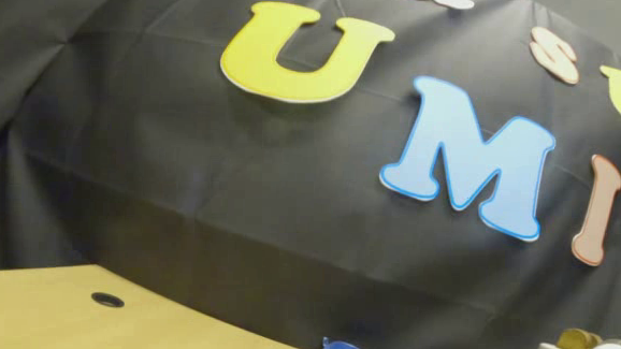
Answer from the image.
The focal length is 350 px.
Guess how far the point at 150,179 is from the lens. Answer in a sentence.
The distance from the camera to the point at 150,179 is 680 millimetres.

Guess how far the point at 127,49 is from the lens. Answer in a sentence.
The distance from the camera to the point at 127,49 is 780 millimetres.

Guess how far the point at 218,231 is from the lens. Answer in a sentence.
The distance from the camera to the point at 218,231 is 646 millimetres.

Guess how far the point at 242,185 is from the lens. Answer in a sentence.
The distance from the camera to the point at 242,185 is 672 millimetres.

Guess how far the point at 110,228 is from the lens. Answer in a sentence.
The distance from the camera to the point at 110,228 is 660 millimetres.

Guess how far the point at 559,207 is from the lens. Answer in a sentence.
The distance from the camera to the point at 559,207 is 661 millimetres.

